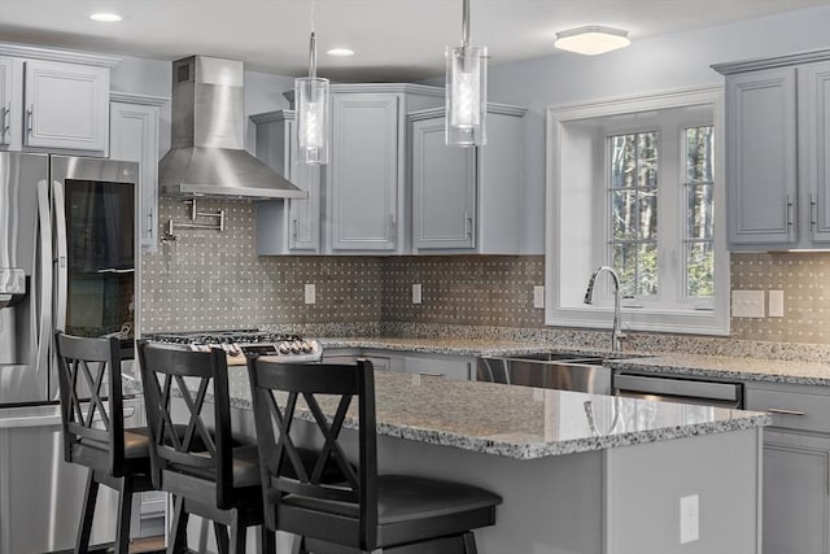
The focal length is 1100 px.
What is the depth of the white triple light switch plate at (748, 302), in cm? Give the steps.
Opposite edges: (731, 304), (765, 304)
Real size ~ 15.5 cm
Size in the image = 765 - 731 = 34 px
Distance = focal length * real size / size in the image = 1100 * 15.5 / 34 = 501.5 cm
